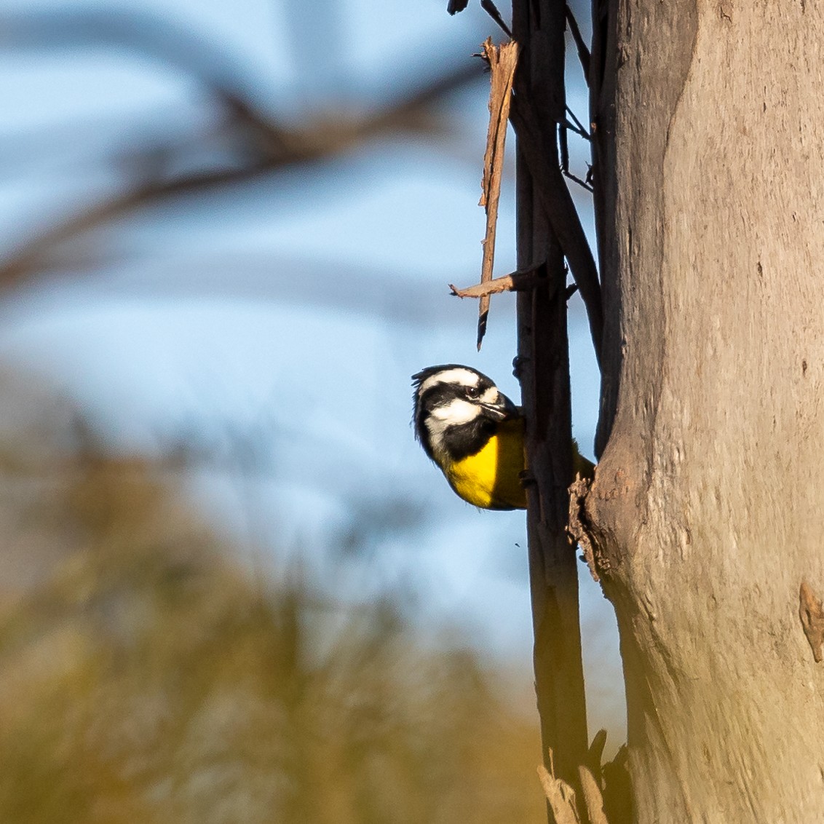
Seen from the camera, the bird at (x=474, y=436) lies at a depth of 43.9 centimetres.
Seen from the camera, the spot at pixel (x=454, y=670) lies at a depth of 35.3 centimetres.
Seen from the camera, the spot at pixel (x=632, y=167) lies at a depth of 29.3 centimetres.
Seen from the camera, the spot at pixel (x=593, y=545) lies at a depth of 28.0 centimetres.
